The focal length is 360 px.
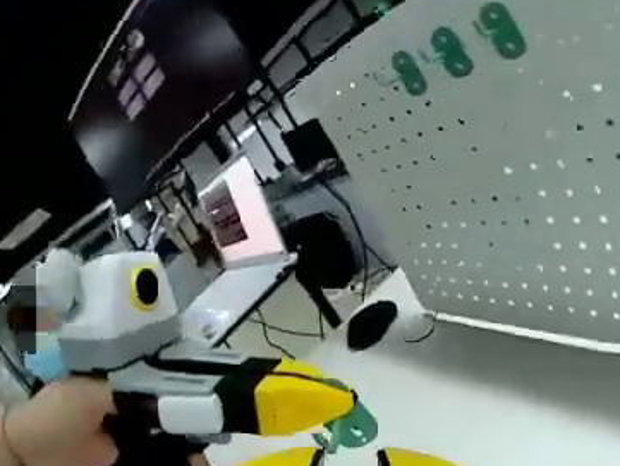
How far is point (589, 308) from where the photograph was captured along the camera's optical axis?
0.267 meters

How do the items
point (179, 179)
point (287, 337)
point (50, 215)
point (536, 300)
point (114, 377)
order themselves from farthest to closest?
point (50, 215) > point (179, 179) > point (287, 337) > point (536, 300) > point (114, 377)

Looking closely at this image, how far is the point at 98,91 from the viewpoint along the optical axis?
0.729 metres

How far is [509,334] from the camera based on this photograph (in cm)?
37.9

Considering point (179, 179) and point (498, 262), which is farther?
point (179, 179)

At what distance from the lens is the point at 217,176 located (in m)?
0.847

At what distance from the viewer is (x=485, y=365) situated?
1.187ft

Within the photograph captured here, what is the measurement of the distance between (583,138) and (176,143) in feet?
2.243

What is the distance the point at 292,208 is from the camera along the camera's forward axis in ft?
10.342

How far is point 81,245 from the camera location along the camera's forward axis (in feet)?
16.628

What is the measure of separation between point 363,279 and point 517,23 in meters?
2.378

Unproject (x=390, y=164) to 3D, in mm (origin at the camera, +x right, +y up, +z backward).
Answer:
(88, 78, -394)

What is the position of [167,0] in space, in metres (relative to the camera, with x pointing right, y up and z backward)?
(-0.272, 0.437, -0.538)

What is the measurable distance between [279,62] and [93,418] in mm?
5203

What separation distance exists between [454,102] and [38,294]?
338mm

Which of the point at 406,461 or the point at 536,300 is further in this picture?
the point at 536,300

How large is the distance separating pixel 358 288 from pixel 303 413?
235.0 centimetres

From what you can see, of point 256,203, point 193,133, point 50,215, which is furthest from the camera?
point 50,215

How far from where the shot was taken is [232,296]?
0.773m

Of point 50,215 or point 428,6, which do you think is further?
point 50,215

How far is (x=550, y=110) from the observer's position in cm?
21.6

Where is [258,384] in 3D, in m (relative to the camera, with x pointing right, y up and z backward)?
(-0.027, -0.075, -0.169)

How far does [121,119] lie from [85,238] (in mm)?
5416
